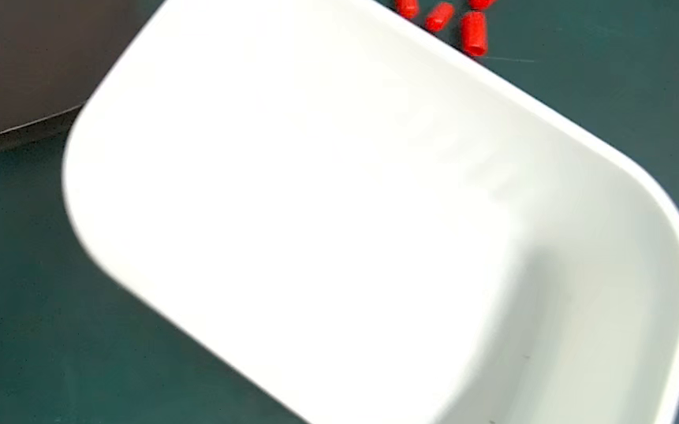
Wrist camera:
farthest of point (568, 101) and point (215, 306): Point (568, 101).
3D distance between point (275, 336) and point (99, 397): 8.6 cm.
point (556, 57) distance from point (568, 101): 2.8 cm.
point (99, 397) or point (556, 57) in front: Point (99, 397).
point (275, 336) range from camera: 25.4 cm.
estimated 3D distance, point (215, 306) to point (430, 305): 10.8 cm.
